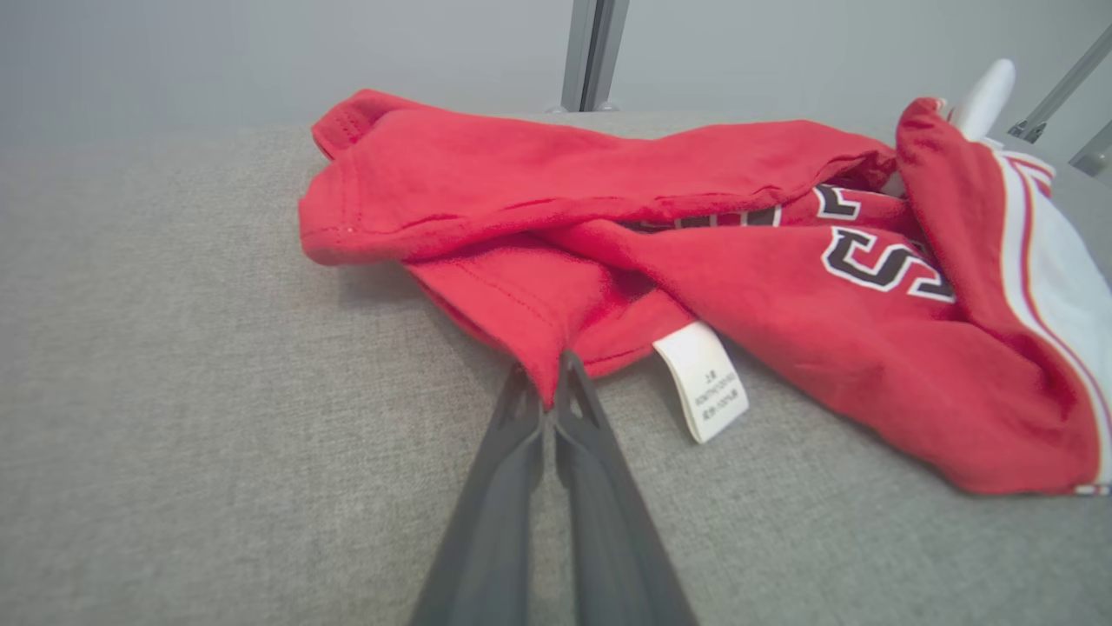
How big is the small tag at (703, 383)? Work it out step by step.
True size: about 3.1 cm
Endpoints: (677, 330), (725, 426)
Apparent size = sqrt((725 - 677)^2 + (426 - 330)^2) = 107 px
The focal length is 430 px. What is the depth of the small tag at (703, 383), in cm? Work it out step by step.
Depth = focal length * true size / apparent size = 430 * 3.1 / 107 = 12.5 cm
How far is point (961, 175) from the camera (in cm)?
17.6
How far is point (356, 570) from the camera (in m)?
0.093
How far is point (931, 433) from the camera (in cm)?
12.1
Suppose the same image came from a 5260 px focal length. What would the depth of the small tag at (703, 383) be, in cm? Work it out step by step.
Depth = focal length * true size / apparent size = 5260 * 3.1 / 107 = 152.4 cm
